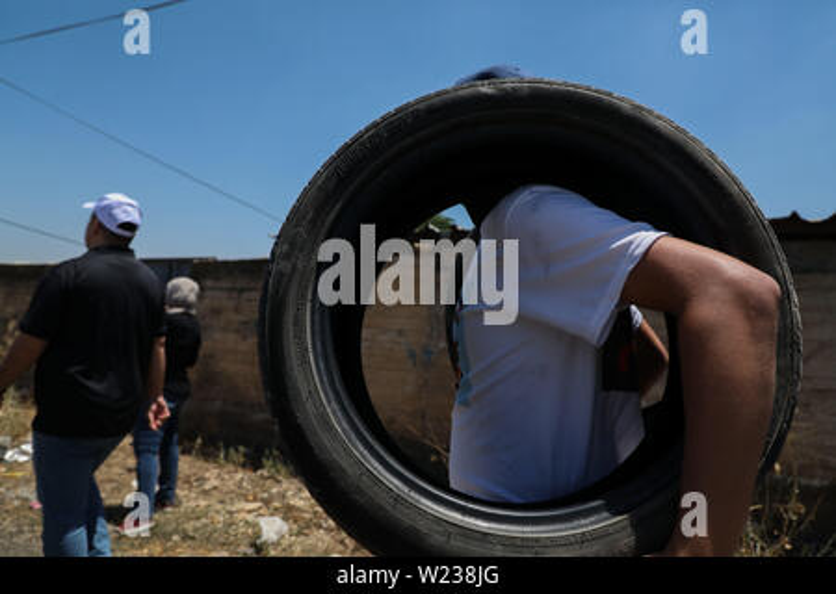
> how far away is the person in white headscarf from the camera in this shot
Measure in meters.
4.02 meters.
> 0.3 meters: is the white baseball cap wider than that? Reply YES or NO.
NO.
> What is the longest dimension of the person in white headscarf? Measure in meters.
1.44 meters.
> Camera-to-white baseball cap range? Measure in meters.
2.59 meters.
